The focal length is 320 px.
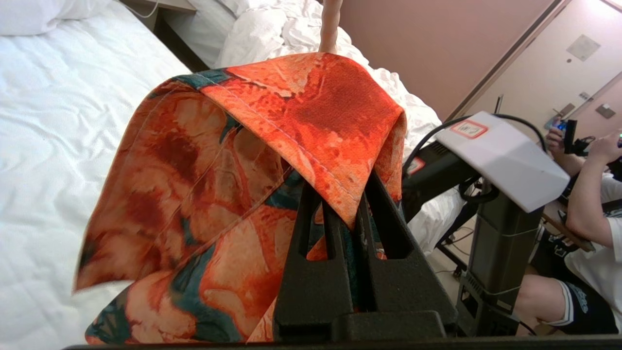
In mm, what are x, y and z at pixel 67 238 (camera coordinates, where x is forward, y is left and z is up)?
(454, 357, -86)

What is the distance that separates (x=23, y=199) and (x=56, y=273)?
0.146m

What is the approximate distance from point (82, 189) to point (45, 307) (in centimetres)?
20.5

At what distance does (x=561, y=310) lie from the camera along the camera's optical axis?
1.108m

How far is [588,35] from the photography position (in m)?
3.220

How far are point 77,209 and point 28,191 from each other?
0.072 m

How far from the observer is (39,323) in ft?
1.241

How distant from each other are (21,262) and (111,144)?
261mm

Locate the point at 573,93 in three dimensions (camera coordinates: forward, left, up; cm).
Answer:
(351.0, -294.4, 97.4)

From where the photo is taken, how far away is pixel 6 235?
425mm

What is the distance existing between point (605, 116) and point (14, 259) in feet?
16.150

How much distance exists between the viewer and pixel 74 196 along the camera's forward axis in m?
0.508

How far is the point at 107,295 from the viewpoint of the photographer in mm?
426

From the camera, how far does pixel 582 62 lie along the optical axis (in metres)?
3.352

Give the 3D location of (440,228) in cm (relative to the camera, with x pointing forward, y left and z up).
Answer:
(120.7, -49.4, -18.8)

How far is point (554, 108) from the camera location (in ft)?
11.912

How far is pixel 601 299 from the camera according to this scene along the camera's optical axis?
1.110 m
